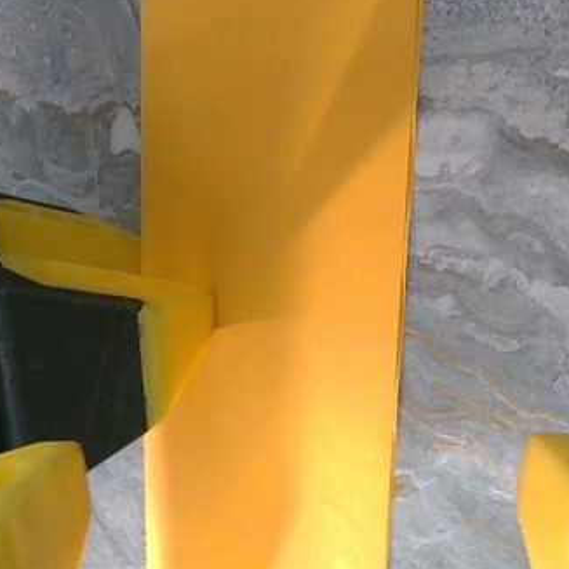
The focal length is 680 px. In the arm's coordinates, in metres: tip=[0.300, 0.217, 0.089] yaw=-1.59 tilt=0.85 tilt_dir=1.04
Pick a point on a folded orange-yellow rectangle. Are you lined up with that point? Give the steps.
Folded orange-yellow rectangle: pixel (275, 317)
Spot straight below the gripper: (545, 358)
Gap right in the image: about -0.080 m
Gap up in the image: about -0.002 m
Image right, in the arm's axes = (cos(yaw), sin(yaw)) = (cos(-1.59), sin(-1.59)) = (-0.019, -1.000)
Image up, in the arm's axes = (-sin(yaw), cos(yaw)) = (1.000, -0.019)
Move = gap right * image right + gap up * image up = -0.080 * (-0.019, -1.000) + (-0.002) * (1.000, -0.019) = (0.000, 0.080) m
New position = tip + move = (0.300, 0.217) + (0.000, 0.080) = (0.300, 0.297) m
Length of the move = sqrt(0.000^2 + 0.080^2) = 0.080 m
Lined up (within 0.02 m)? 0.080 >= 0.02, so no
